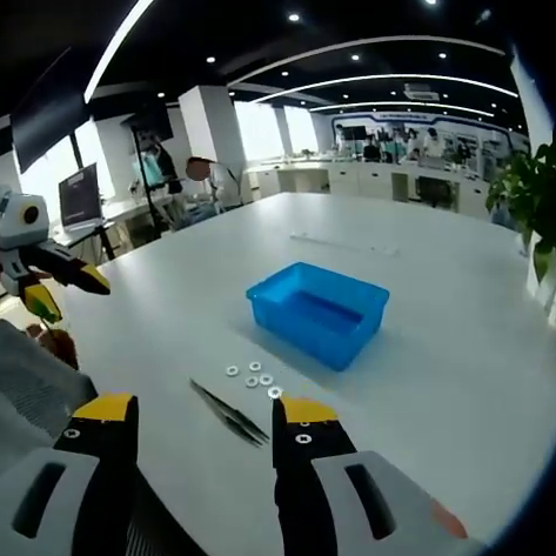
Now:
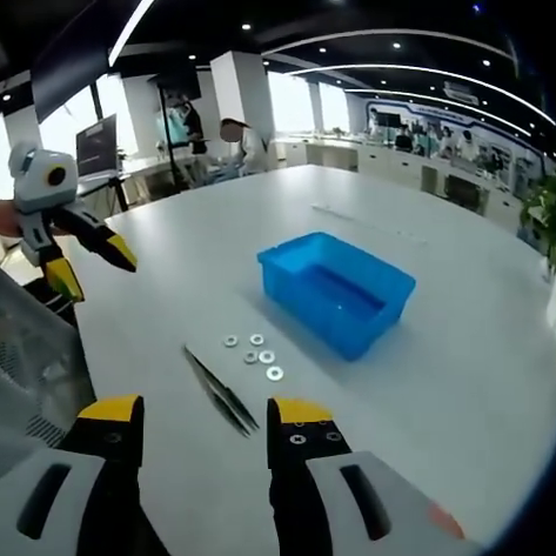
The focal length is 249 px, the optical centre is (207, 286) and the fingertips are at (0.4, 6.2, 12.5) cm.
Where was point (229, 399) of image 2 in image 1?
[239, 419]
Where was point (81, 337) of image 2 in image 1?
[92, 382]
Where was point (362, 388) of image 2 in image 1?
[355, 395]
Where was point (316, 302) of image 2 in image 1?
[303, 325]
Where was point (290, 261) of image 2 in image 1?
[276, 292]
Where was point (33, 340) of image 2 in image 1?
[50, 390]
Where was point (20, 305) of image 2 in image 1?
[33, 357]
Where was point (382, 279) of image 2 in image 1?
[358, 295]
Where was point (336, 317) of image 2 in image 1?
[322, 336]
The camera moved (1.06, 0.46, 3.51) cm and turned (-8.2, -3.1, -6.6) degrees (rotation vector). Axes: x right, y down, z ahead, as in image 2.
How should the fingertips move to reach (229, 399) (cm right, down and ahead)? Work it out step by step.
Same point in image 1: (239, 419)
Lens distortion: too large to triangulate
Depth by eye ≈ 20.2 cm
Right of the camera ≈ 1.9 cm
Down from the camera ≈ 9.9 cm
From the fingertips = (right, down, depth) - fingertips = (1.9, 9.9, 20.2) - (0.4, 6.2, 12.5) = (1.5, 3.7, 7.7) cm
Between the fingers? no
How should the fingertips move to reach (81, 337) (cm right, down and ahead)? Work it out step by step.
Same point in image 1: (92, 382)
Lens distortion: too large to triangulate
Depth by eye ≈ 29.5 cm
Right of the camera ≈ -16.6 cm
Down from the camera ≈ 6.8 cm
From the fingertips = (right, down, depth) - fingertips = (-16.6, 6.8, 29.5) - (0.4, 6.2, 12.5) = (-17.0, 0.6, 17.0) cm
Between the fingers? no
